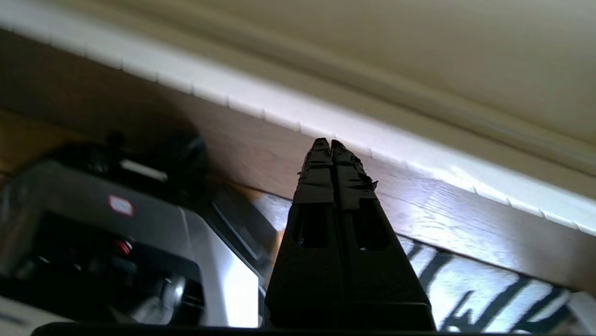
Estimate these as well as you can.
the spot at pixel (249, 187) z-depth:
70.2 cm.
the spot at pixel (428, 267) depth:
71.6 cm.
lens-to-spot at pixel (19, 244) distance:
48.9 cm.
